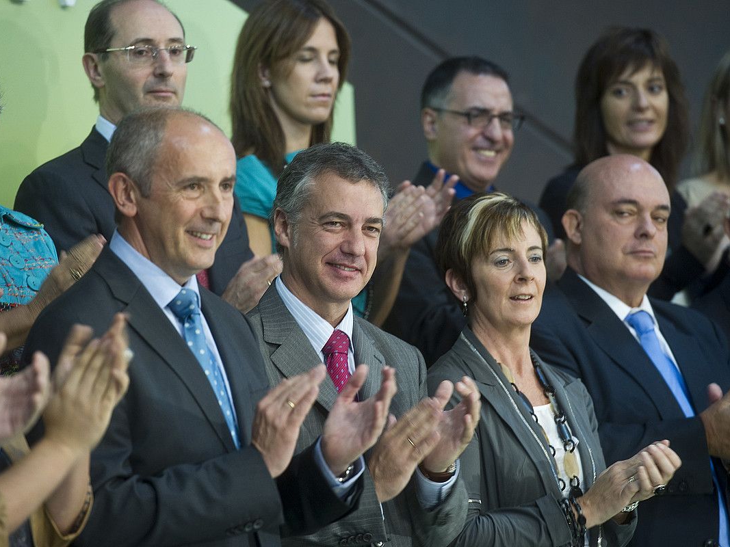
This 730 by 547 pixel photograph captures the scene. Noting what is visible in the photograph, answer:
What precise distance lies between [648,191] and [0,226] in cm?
251

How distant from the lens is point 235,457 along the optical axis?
4.31 m

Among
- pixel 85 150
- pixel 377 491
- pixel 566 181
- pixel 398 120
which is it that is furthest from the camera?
pixel 398 120

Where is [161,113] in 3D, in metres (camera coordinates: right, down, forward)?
(-0.42, -0.33, 4.78)

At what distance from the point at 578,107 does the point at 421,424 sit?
15.1 ft

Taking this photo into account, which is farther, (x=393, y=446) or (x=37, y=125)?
(x=37, y=125)

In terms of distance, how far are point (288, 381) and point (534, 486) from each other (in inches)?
60.7

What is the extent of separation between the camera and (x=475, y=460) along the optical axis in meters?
5.71

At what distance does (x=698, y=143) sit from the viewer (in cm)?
1001

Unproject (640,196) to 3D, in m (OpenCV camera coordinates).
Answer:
(0.88, -0.25, 7.46)

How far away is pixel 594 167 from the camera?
7.71 metres

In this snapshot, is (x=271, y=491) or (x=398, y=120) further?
(x=398, y=120)

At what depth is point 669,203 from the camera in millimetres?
7567

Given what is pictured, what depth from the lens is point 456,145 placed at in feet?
27.9

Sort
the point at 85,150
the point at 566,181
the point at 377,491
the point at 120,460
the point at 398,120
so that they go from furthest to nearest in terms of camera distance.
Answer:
the point at 398,120 > the point at 566,181 > the point at 85,150 > the point at 377,491 > the point at 120,460

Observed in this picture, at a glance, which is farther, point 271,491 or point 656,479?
point 656,479

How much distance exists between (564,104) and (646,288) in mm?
5386

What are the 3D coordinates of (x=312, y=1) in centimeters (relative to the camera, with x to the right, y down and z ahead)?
(-18, -93, 796)

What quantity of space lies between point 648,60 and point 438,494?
14.2ft

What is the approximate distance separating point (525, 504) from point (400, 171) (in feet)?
18.6

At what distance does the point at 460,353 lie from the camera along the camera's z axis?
610 centimetres

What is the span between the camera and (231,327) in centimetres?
492

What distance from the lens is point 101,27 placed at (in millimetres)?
6965
